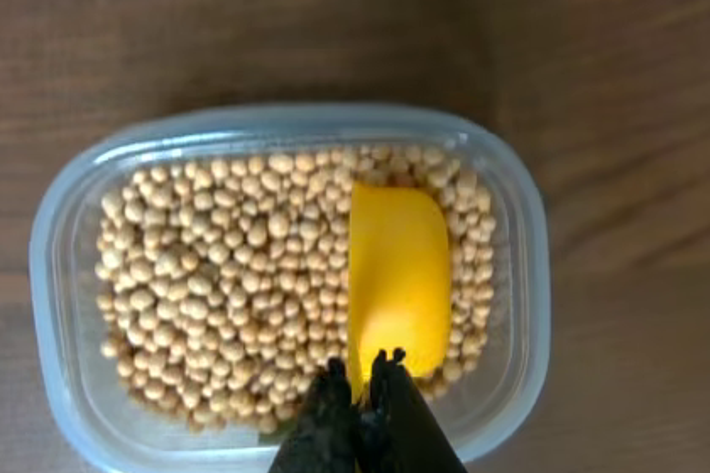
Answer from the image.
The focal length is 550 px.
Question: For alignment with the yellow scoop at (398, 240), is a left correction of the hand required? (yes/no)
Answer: No.

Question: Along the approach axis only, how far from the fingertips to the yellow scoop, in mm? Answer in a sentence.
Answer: The fingertips would draw even with the yellow scoop after a forward move of 80 millimetres.

